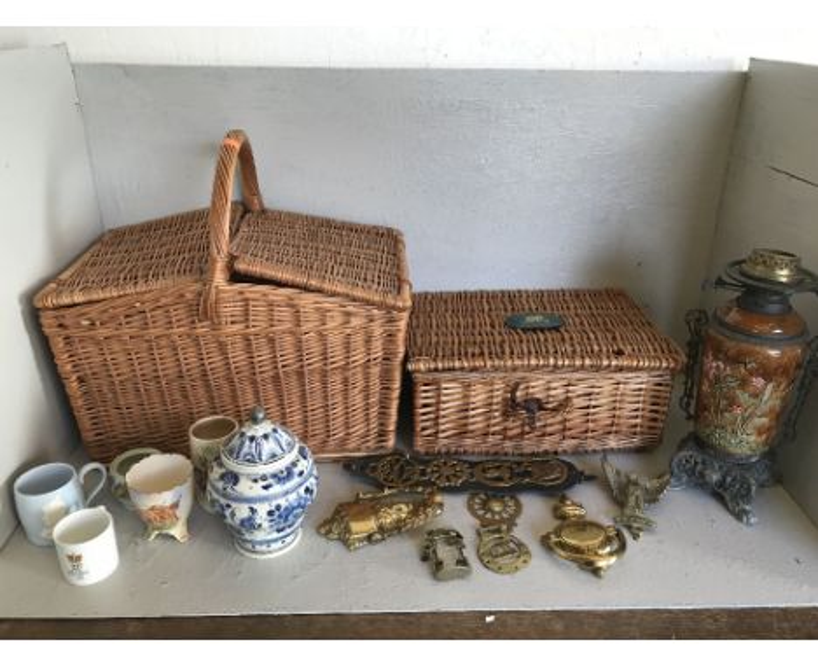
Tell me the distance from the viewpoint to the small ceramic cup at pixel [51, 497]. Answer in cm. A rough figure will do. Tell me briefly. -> Looks like 109 centimeters.
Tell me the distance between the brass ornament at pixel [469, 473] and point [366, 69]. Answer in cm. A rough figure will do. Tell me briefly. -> Around 49 centimeters.
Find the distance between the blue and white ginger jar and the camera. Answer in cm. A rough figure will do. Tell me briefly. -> That's 105 centimeters.
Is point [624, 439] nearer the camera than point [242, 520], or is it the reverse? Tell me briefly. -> Point [242, 520] is the nearer one.
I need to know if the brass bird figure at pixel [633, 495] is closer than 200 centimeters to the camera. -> yep
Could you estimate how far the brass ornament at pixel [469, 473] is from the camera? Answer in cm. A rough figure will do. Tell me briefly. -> The depth is 121 centimeters.
